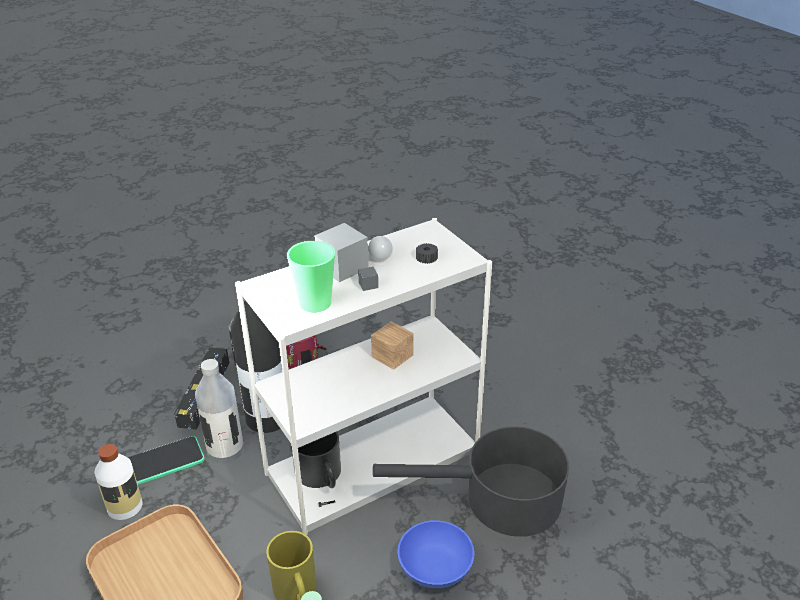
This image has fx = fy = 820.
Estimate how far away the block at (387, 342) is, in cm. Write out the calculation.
Actual size ≈ 7.8 cm
Edge pixels: (373, 334), (411, 356)
Size in the image = √((411 − 373)² + (356 − 334)²) = 44 px
Distance from the camera = focal length × actual size / size in the image = 820 × 7.8 / 44 = 145.4 cm
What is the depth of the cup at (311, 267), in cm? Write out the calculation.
Actual size ≈ 10.3 cm
Edge pixels: (311, 241), (311, 312)
Size in the image = 312 − 241 = 71 px
Distance from the camera = focal length × actual size / size in the image = 820 × 10.3 / 71 = 119.0 cm
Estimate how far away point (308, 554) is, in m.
1.306
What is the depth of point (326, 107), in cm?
288.9
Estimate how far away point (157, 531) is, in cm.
140.5
